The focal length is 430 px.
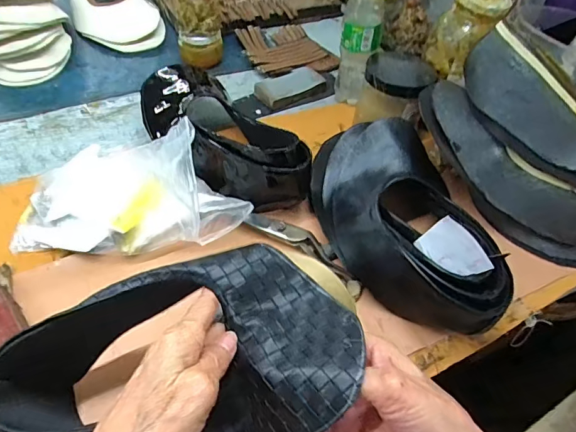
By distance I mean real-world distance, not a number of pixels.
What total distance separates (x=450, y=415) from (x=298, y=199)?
0.281 m

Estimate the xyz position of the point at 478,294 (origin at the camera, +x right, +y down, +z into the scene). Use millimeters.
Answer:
(160, 66, 369)

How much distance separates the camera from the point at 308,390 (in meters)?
0.248

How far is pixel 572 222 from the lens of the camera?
0.474 metres

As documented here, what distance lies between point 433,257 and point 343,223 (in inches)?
3.83

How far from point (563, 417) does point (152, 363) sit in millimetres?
630

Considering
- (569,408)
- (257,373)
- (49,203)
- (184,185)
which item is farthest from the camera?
(569,408)

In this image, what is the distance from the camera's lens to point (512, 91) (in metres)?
0.452

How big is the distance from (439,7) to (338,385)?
2.069 feet

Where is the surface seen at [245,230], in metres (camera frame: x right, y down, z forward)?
(-0.046, 0.016, 0.463)

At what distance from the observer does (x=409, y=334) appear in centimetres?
41.0

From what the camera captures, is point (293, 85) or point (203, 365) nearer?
point (203, 365)

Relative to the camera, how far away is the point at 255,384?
0.262 meters

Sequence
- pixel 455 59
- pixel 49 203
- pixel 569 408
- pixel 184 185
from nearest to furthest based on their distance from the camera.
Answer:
pixel 184 185, pixel 49 203, pixel 455 59, pixel 569 408

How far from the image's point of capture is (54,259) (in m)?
0.434

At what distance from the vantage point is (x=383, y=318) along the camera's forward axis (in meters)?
0.424

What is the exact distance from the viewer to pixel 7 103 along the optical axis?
60.5 cm

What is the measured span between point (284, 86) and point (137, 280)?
0.444 metres

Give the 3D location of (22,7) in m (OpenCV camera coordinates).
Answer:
(-0.429, -0.337, 0.674)

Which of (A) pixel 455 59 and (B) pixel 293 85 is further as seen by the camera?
(B) pixel 293 85

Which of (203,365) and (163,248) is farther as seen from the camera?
(163,248)

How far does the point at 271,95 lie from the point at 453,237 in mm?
356

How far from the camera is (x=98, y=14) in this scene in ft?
2.425
